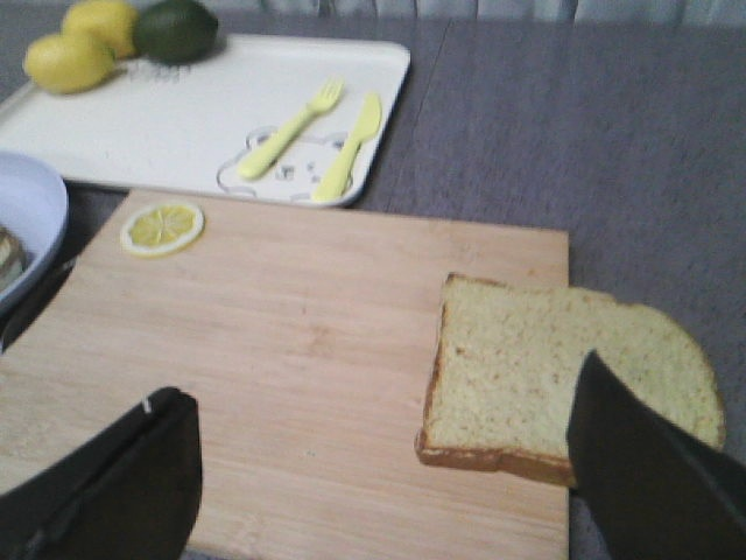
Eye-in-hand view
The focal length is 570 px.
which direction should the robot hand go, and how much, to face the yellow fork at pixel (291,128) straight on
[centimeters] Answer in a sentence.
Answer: You'd go 7.3 cm left and 0.8 cm up.
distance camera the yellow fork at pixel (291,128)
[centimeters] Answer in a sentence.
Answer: That's 49.5 cm.
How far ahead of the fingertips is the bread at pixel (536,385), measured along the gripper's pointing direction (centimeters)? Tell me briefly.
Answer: Something like 15.8 cm.
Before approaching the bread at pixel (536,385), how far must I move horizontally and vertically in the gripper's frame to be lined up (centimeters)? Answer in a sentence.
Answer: The alignment correction needed for the bread at pixel (536,385) in the gripper frame is 8.2 cm right and 9.0 cm down.
